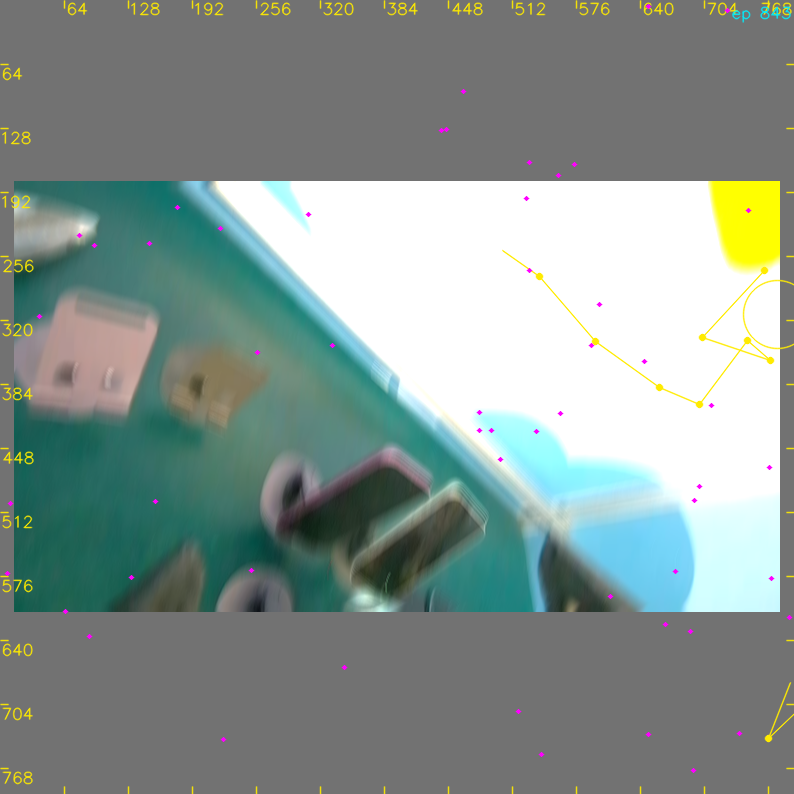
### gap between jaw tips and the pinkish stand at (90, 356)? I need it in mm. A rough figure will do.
253

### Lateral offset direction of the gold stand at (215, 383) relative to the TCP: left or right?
left

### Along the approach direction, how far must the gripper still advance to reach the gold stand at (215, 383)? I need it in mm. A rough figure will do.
201

